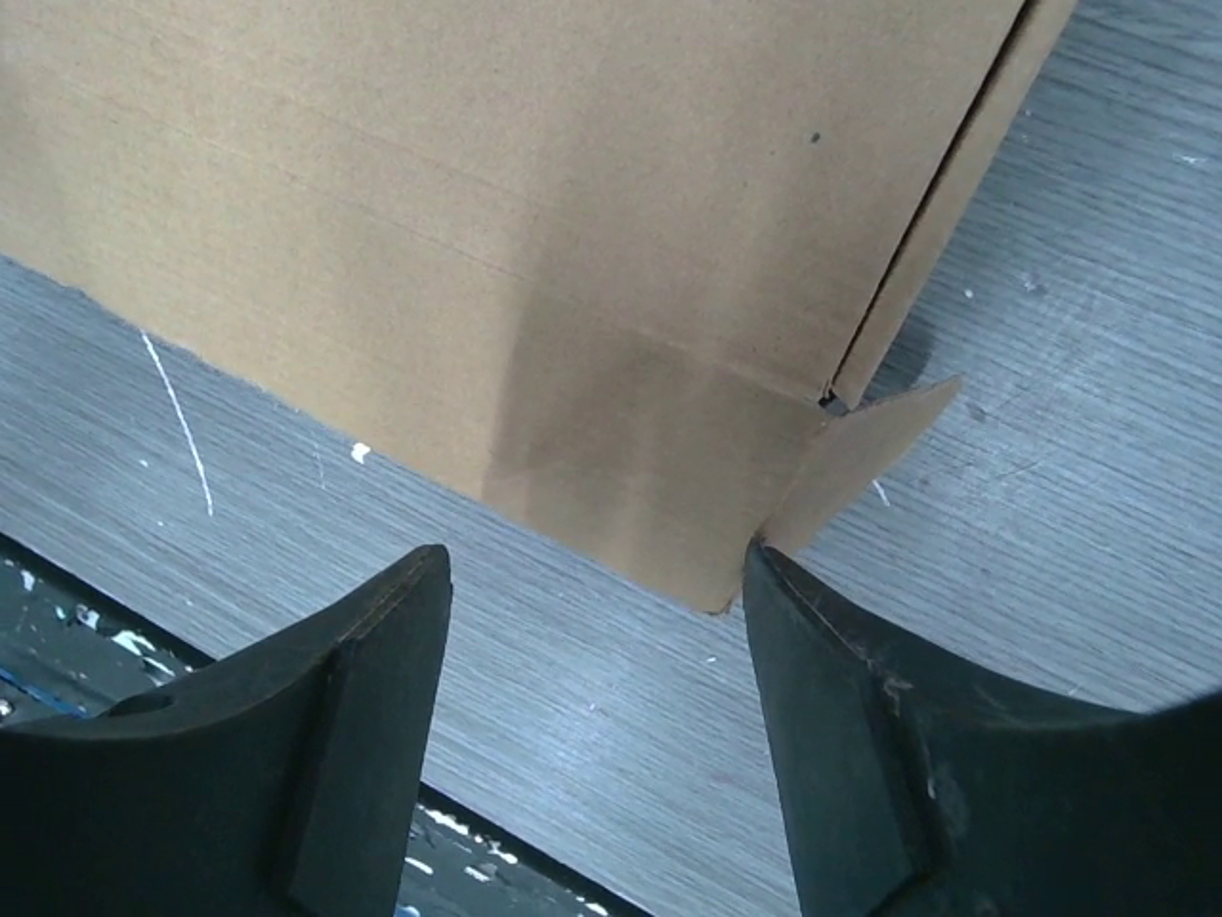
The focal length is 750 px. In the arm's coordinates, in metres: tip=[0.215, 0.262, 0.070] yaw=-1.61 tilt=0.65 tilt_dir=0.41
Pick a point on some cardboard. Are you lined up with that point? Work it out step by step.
Cardboard: pixel (569, 253)
Where the gripper would land if it went straight down: (598, 546)
Error right in the image ≈ -0.001 m
Error up in the image ≈ 0.058 m
Image right, in the arm's axes = (cos(yaw), sin(yaw)) = (cos(-1.61), sin(-1.61)) = (-0.039, -0.999)
Image up, in the arm's axes = (-sin(yaw), cos(yaw)) = (0.999, -0.039)
Move = error right × image right + error up × image up = -0.001 × (-0.039, -0.999) + 0.058 × (0.999, -0.039) = (0.058, -0.001) m
Goal = tip + move = (0.215, 0.262) + (0.058, -0.001) = (0.273, 0.261) m
Length of the move = √(0.058² + (-0.001)²) = 0.058 m
Lined up (within 0.02 m)? 0.058 ≥ 0.02, so no
